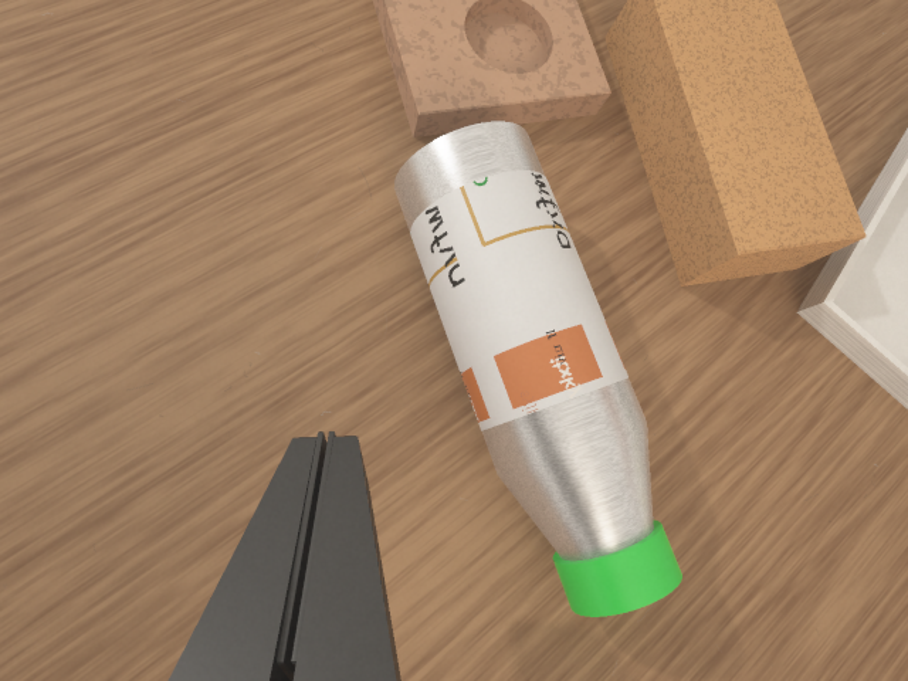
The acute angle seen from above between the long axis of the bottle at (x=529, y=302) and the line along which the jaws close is 71 deg.
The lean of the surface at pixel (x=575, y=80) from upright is 90 deg.
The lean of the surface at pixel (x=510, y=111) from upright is 1 deg.
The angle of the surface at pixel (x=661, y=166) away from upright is 0 deg.
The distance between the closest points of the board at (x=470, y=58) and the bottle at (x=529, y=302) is 24 mm.
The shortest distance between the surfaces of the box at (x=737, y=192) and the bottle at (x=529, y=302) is 50 mm.
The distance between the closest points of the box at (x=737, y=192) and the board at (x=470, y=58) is 13 mm.
